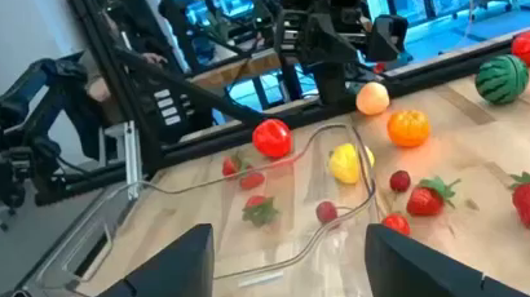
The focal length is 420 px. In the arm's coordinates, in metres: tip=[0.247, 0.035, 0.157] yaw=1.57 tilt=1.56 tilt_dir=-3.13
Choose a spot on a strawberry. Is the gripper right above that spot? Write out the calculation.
Strawberry: pixel (433, 193)
Going straight down, the gripper lands: below the picture
Error right in the picture: about 0.108 m
Error up in the picture: about 0.259 m
Picture right, in the arm's axes = (cos(yaw), sin(yaw)) = (cos(1.57), sin(1.57)) = (0.001, 1.000)
Picture up, in the arm's axes = (-sin(yaw), cos(yaw)) = (-1.000, 0.001)
Move = error right * picture right + error up * picture up = 0.108 * (0.001, 1.000) + 0.259 * (-1.000, 0.001) = (-0.259, 0.108) m
New position = tip + move = (0.247, 0.035) + (-0.259, 0.108) = (-0.012, 0.143) m
Length of the move = sqrt((-0.259)^2 + 0.108^2) = 0.281 m
Lined up (within 0.02 m)? 0.281 >= 0.02, so no
